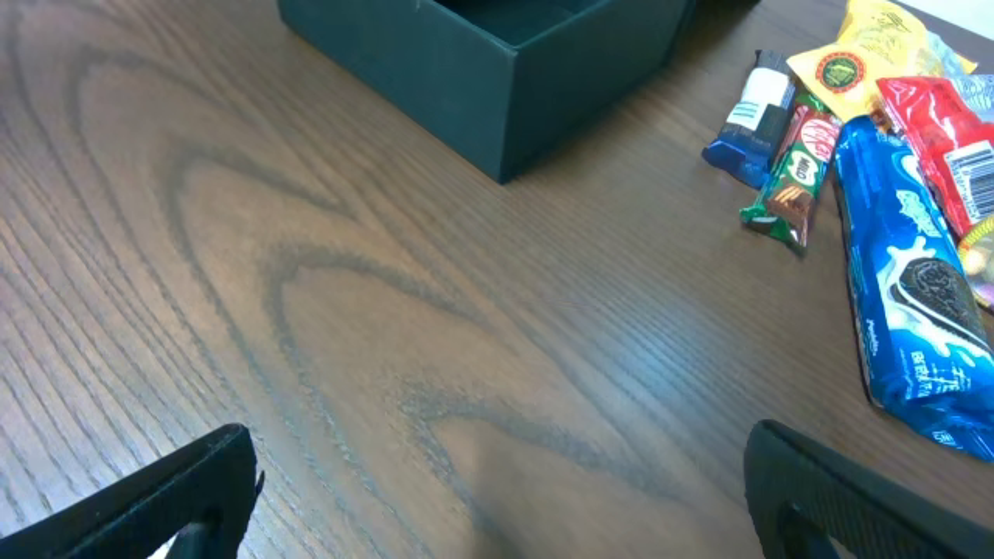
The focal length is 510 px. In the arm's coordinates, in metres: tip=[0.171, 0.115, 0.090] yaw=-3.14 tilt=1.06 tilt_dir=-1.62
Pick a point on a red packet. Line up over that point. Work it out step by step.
Red packet: at (951, 138)
Where the gripper would land: (466, 546)
Offset right in the image ~ 0.270 m
Offset up in the image ~ 0.209 m
Image right, in the arm's axes = (cos(yaw), sin(yaw)) = (cos(-3.14), sin(-3.14)) = (-1.000, -0.002)
Image up, in the arm's axes = (-sin(yaw), cos(yaw)) = (0.002, -1.000)
Move = offset right * image right + offset up * image up = 0.270 * (-1.000, -0.002) + 0.209 * (0.002, -1.000) = (-0.270, -0.210) m
Goal = tip + move = (0.171, 0.115) + (-0.270, -0.210) = (-0.099, -0.095) m
Distance to move = sqrt((-0.270)**2 + (-0.210)**2) = 0.342 m
Already lined up (within 0.02 m)? 0.342 >= 0.02, so no
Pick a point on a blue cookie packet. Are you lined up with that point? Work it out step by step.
Blue cookie packet: at (926, 359)
Where the gripper would land: (466, 546)
Offset right in the image ~ 0.176 m
Offset up in the image ~ 0.063 m
Image right, in the arm's axes = (cos(yaw), sin(yaw)) = (cos(-3.14), sin(-3.14)) = (-1.000, -0.002)
Image up, in the arm's axes = (-sin(yaw), cos(yaw)) = (0.002, -1.000)
Move = offset right * image right + offset up * image up = 0.176 * (-1.000, -0.002) + 0.063 * (0.002, -1.000) = (-0.176, -0.063) m
Goal = tip + move = (0.171, 0.115) + (-0.176, -0.063) = (-0.005, 0.052) m
Distance to move = sqrt((-0.176)**2 + (-0.063)**2) = 0.187 m
Lined up (within 0.02 m)? 0.187 >= 0.02, so no
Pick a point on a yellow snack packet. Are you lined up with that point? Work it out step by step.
Yellow snack packet: at (886, 47)
Where the gripper would land: (466, 546)
Offset right in the image ~ 0.267 m
Offset up in the image ~ 0.295 m
Image right, in the arm's axes = (cos(yaw), sin(yaw)) = (cos(-3.14), sin(-3.14)) = (-1.000, -0.002)
Image up, in the arm's axes = (-sin(yaw), cos(yaw)) = (0.002, -1.000)
Move = offset right * image right + offset up * image up = 0.267 * (-1.000, -0.002) + 0.295 * (0.002, -1.000) = (-0.266, -0.296) m
Goal = tip + move = (0.171, 0.115) + (-0.266, -0.296) = (-0.095, -0.181) m
Distance to move = sqrt((-0.266)**2 + (-0.296)**2) = 0.398 m
Lined up (within 0.02 m)? 0.398 >= 0.02, so no
